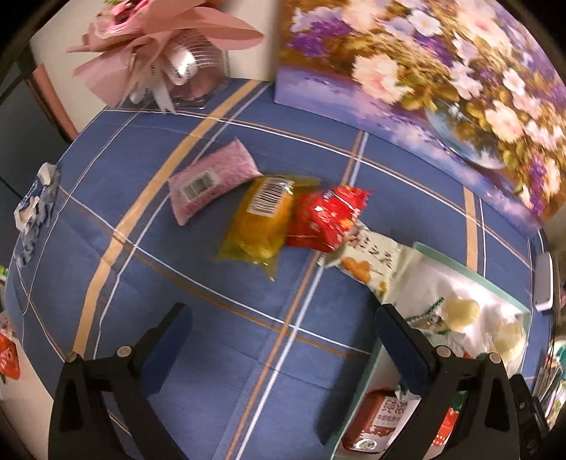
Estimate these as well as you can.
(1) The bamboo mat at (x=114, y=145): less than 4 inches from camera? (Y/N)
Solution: Can't see any bamboo mat
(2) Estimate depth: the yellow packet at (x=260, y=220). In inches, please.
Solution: 6.7
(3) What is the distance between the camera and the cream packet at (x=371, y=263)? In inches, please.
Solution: 6.9
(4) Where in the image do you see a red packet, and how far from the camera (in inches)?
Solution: (x=325, y=219), 6.8 inches
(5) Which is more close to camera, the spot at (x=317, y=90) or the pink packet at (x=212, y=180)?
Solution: pink packet at (x=212, y=180)
